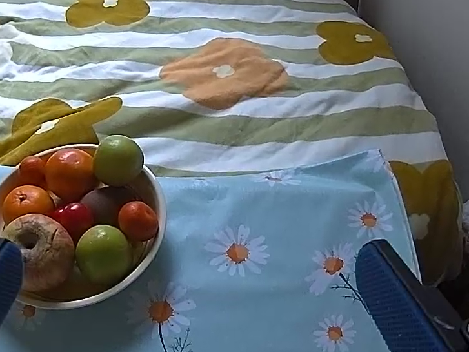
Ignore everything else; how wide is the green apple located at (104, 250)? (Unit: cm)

~5.1 centimetres

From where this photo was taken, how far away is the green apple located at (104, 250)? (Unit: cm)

~33.0 centimetres

